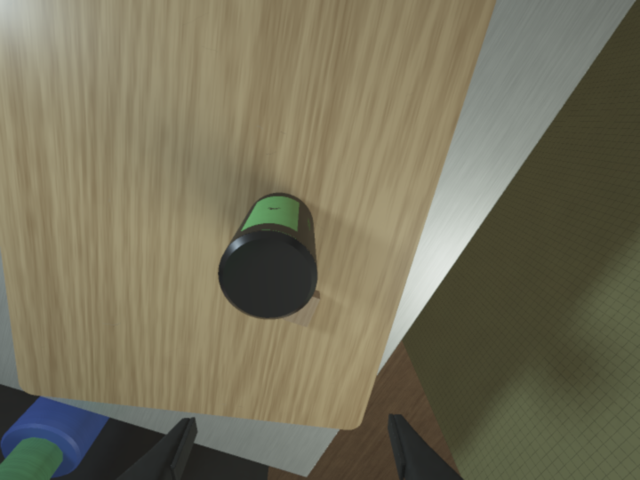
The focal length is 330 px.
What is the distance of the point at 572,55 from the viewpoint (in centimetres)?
29.0

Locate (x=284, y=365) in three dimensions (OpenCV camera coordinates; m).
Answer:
(-0.043, 0.149, 0.392)

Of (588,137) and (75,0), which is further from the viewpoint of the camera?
(588,137)

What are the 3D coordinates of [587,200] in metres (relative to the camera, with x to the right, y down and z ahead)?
(0.498, -0.074, 0.618)

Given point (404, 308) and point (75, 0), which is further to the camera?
point (404, 308)

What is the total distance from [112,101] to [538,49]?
37.2 centimetres

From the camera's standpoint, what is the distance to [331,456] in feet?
4.945

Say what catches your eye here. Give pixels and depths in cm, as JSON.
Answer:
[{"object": "block", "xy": [305, 312], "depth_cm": 34.8}, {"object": "can", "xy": [271, 259], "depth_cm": 21.2}]

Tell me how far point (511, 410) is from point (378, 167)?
531 mm

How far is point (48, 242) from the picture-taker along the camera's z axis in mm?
328

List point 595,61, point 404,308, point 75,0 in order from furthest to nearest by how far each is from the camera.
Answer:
point 595,61
point 404,308
point 75,0

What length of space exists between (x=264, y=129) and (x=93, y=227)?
0.636ft

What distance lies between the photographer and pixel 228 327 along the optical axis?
37.0 centimetres

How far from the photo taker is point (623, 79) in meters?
0.657

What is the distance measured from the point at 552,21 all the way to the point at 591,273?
1.456 ft

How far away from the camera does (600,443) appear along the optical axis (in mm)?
444

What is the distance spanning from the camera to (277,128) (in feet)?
0.984

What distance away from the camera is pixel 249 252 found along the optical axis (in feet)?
0.688
